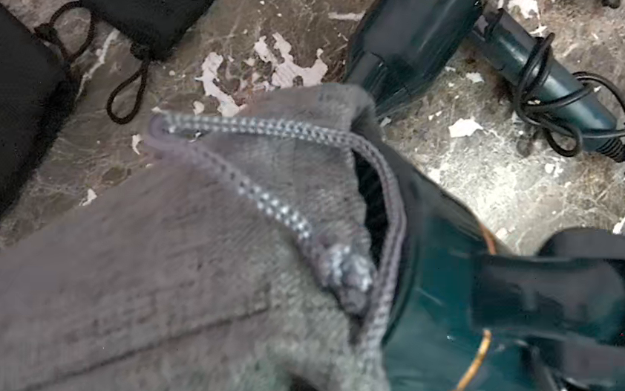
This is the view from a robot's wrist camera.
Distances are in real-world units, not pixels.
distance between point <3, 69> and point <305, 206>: 30 cm.
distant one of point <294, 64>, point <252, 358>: Point <294, 64>.
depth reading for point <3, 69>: 32 cm.
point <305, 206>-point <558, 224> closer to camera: Point <305, 206>.
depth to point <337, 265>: 9 cm.
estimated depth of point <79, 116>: 34 cm.
